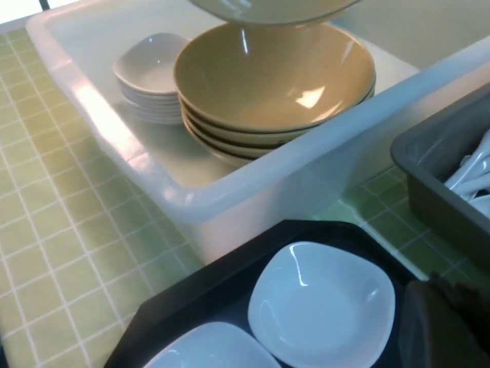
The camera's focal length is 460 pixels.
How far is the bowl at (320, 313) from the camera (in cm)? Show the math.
Actual span ≈ 13.2 cm
Edges: (254, 286), (389, 333)
Span in the image = √((389 − 254)² + (333 − 286)²) = 143 px
Depth = focal length × actual span / span in the image = 460 × 13.2 / 143 = 42.5 cm
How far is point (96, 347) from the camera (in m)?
0.45
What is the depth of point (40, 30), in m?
0.58
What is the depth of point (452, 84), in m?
0.52
